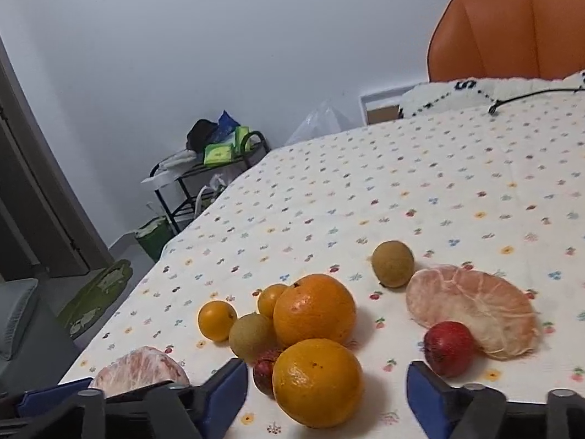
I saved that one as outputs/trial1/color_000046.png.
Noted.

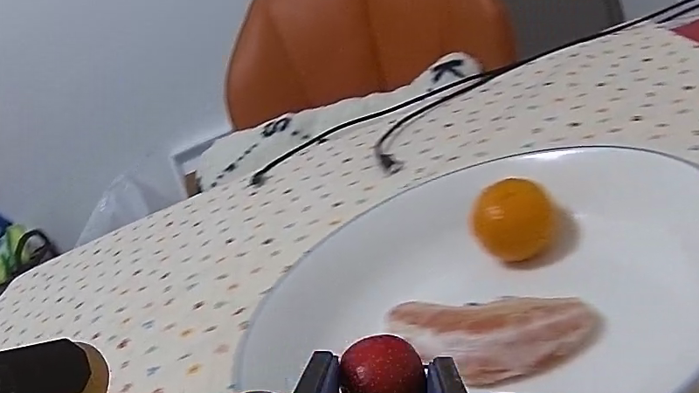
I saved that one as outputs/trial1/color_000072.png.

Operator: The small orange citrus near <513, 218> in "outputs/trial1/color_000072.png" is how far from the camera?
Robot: Roughly 28.8 centimeters
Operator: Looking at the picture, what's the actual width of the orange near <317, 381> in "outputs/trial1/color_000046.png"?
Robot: Roughly 3.8 centimeters
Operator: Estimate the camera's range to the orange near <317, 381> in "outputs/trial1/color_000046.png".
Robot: Roughly 16.1 centimeters
